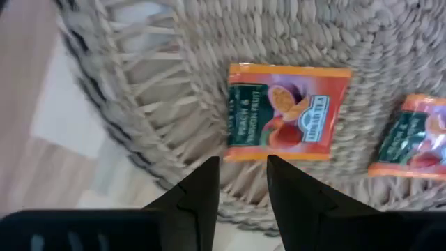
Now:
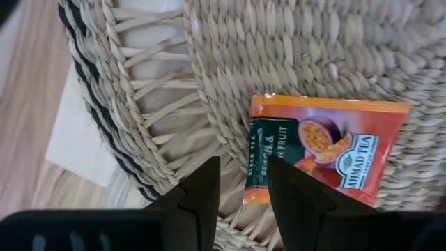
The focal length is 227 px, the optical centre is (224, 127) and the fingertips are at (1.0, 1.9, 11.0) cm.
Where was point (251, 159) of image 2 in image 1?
[230, 120]
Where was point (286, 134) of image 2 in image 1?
[258, 97]
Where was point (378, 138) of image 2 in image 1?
[329, 98]
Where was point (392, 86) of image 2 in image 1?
[338, 56]
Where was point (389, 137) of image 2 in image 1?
[337, 98]
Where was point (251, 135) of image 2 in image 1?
[229, 99]
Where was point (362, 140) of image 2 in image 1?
[318, 100]
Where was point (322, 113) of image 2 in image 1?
[287, 79]
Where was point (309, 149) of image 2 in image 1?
[277, 109]
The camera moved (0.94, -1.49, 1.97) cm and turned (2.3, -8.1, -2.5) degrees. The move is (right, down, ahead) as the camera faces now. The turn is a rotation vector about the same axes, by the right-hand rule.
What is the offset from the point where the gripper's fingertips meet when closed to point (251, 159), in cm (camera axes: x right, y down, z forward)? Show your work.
In image 1: (230, 120)
Lens distortion: small
With the camera's turn undone = (230, 120) rotated by (-2.3, 8.1, 2.5) degrees = (263, 130)
Shift in y = 130 - 159 = -29 px
Pixels from centre = 130 - 127 = 3 px
Depth = (focal length · move down - pixels from centre · move ahead) / shift = (227 · (-1.49) - 3 · 1.97) / (-29) = (-338.23 - 5.91) / (-29) = -344.14 / (-29) = 11.9 cm
Right of the camera = (x - centre x) · depth / focal length = (251 - 224) · 11.9 / 227 = 1.4 cm
Down from the camera = (y - centre y) · depth / focal length = (159 - 127) · 11.9 / 227 = 1.7 cm
From the fingertips = (right, down, depth) - fingertips = (1.4, 1.7, 11.9) - (1.0, 1.9, 11.0) = (0.4, -0.2, 0.9) cm
Would closing now pinch that exact spot? maybe
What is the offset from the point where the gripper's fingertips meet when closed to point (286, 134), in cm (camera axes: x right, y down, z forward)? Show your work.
In image 1: (258, 97)
Lens distortion: small
With the camera's turn undone = (258, 97) rotated by (-2.3, 8.1, 2.5) degrees = (293, 108)
Shift in y = 108 - 134 = -26 px
Pixels from centre = 108 - 127 = -19 px
Depth = (focal length · move down - pixels from centre · move ahead) / shift = (227 · (-1.49) - (-19) · 1.97) / (-26) = (-338.23 - (-37.43)) / (-26) = -300.8 / (-26) = 11.6 cm
Right of the camera = (x - centre x) · depth / focal length = (286 - 224) · 11.6 / 227 = 3.2 cm
Down from the camera = (y - centre y) · depth / focal length = (134 - 127) · 11.6 / 227 = 0.4 cm
From the fingertips = (right, down, depth) - fingertips = (3.2, 0.4, 11.6) - (1.0, 1.9, 11.0) = (2.2, -1.5, 0.6) cm
Would closing now pinch that exact spot? maybe
